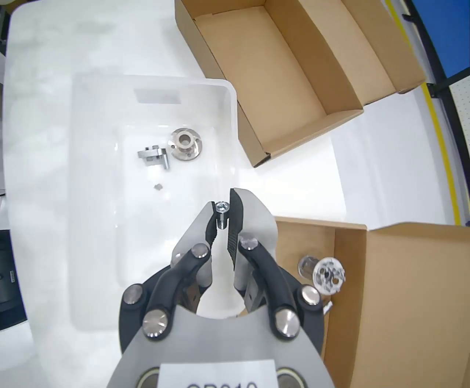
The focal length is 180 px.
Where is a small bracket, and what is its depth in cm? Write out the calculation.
Pixel: (154, 155)
Opposite edges: (137, 152), (167, 159)
Size in the image = sqrt((167 - 137)^2 + (159 - 152)^2) = 31 px
Physical size: about 4.8 cm
Distance = focal length * physical size / size in the image = 180 * 4.8 / 31 = 27.9 cm
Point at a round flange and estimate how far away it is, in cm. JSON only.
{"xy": [185, 144], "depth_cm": 29.7}
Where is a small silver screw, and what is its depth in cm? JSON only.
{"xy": [223, 212], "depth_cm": 11.6}
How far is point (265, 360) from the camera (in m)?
0.047
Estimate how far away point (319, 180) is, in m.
0.350
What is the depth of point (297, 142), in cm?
27.0
